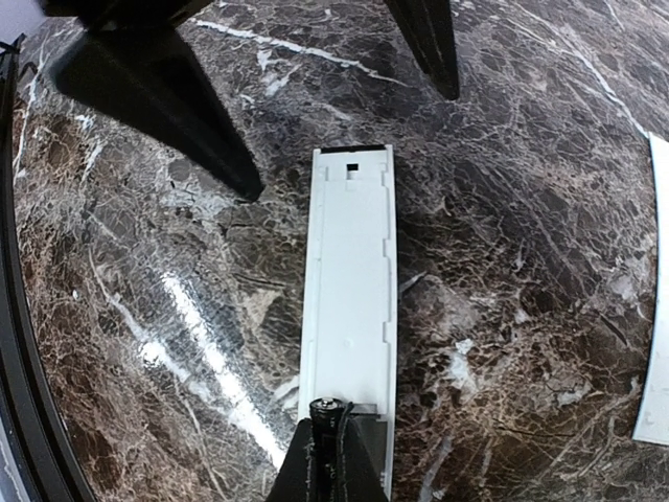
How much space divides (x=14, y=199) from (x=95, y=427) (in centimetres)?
18.9

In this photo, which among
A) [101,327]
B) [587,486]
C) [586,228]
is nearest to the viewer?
[587,486]

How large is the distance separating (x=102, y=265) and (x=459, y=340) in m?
0.167

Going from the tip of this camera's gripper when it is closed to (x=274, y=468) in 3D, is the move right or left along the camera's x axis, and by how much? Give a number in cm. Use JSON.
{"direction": "left", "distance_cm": 1.9}

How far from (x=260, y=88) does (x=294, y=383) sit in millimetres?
149

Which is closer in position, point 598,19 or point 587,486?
point 587,486

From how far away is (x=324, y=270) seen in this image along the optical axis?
113mm

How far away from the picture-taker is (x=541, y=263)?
122mm

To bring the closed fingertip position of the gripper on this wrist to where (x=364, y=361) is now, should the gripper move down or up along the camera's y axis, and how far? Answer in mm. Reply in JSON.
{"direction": "up", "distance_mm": 20}

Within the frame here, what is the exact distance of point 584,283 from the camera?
116mm

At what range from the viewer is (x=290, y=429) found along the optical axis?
4.67 inches

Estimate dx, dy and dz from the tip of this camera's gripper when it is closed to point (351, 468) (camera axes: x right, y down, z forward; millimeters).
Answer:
(5, -5, -26)

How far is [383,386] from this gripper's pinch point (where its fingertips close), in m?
0.022

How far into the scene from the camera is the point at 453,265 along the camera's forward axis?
0.423 feet

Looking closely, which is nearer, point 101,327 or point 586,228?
point 586,228

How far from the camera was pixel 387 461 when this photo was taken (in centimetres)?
9.2

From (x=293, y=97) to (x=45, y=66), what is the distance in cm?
32.8

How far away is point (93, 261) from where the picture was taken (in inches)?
6.32

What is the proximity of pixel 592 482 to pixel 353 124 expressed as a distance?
18.3 centimetres

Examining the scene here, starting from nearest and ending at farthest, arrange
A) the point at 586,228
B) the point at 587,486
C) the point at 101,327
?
1. the point at 587,486
2. the point at 586,228
3. the point at 101,327

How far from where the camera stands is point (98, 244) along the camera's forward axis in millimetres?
164

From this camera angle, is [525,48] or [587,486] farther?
[525,48]

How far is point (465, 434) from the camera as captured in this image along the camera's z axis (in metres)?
0.107

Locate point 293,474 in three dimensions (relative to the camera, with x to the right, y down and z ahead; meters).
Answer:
(-0.007, 0.047, 0.066)

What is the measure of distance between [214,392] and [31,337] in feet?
0.417

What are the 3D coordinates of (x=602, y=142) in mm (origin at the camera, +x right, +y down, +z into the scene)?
(136, -54, 134)

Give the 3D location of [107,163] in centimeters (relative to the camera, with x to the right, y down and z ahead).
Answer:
(-13.0, -5.3, 18.3)
